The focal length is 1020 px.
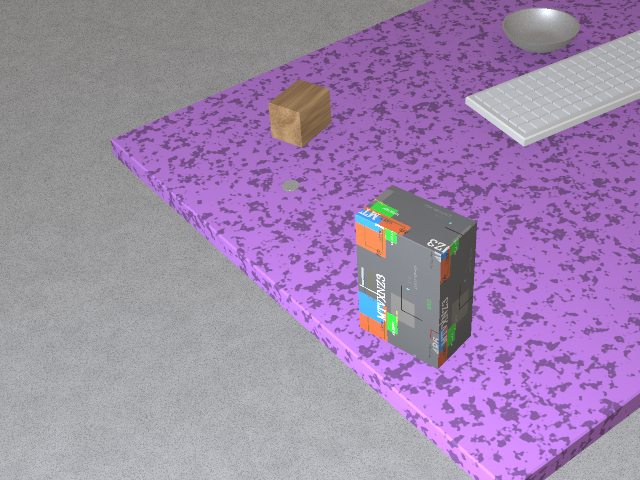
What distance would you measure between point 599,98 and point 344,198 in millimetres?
399

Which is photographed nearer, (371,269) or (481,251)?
(371,269)

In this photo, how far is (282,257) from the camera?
121.7cm

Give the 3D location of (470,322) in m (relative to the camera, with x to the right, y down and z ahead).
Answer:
(0.160, 0.088, 1.085)

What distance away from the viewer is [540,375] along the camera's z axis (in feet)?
3.452

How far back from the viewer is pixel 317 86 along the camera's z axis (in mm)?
1401

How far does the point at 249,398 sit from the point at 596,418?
1.343m

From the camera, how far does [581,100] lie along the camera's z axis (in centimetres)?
141.0

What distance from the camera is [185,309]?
2498 mm

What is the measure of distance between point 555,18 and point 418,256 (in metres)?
0.746

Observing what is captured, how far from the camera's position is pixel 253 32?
3550mm

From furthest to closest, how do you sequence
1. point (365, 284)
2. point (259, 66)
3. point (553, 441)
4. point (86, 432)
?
point (259, 66), point (86, 432), point (365, 284), point (553, 441)

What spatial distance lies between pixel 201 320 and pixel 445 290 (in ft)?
5.002

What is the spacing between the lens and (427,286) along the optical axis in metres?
1.003

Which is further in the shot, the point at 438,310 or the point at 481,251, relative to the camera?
the point at 481,251

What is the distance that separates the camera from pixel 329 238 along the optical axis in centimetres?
124.0

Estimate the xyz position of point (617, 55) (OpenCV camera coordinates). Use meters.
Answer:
(0.436, -0.270, 1.495)
